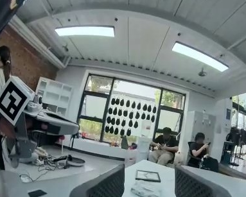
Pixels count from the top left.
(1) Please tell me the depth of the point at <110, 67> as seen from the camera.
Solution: ~319 centimetres
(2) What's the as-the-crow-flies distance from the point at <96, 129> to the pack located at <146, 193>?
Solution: ~300 centimetres
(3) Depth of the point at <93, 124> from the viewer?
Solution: ~322 centimetres
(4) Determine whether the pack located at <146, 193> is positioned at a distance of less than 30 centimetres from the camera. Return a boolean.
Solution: false
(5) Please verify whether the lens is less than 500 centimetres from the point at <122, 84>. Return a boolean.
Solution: true
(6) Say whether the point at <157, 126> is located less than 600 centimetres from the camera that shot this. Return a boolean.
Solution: true
